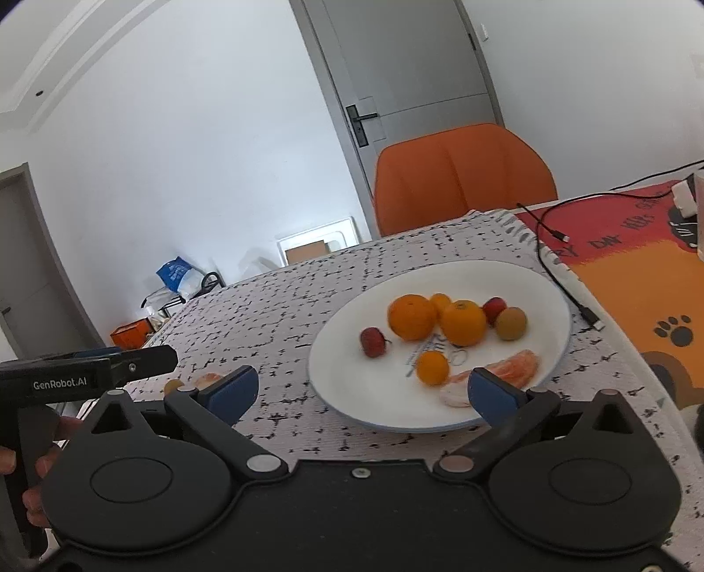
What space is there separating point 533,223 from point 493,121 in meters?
1.402

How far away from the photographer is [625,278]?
262 millimetres

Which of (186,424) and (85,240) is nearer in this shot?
(186,424)

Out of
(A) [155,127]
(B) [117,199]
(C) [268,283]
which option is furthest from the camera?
(B) [117,199]

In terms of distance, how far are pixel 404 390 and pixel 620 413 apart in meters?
0.182

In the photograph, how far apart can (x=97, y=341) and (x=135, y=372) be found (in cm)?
288.7

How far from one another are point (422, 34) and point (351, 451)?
184.7cm

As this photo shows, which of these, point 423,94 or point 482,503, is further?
point 423,94

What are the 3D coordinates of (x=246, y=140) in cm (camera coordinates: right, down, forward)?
(-64.1, -84.0, 161.7)

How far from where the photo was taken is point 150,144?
5.288ft

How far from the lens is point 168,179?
1.718m

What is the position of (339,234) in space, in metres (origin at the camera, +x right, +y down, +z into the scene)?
(-0.126, -0.313, 1.816)

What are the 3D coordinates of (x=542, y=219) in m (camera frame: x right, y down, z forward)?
(0.284, -0.112, 0.453)

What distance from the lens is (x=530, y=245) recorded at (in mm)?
365

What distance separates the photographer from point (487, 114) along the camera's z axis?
4.850 ft

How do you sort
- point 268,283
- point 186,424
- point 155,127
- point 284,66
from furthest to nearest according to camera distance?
point 155,127 → point 284,66 → point 268,283 → point 186,424

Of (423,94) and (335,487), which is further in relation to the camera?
(423,94)

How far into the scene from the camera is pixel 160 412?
0.075 m

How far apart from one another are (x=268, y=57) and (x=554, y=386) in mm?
1905

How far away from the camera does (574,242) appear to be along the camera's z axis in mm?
361

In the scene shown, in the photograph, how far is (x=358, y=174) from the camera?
1676 mm

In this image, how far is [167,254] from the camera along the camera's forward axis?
1.941 meters

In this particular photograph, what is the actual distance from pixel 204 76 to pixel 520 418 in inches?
82.26
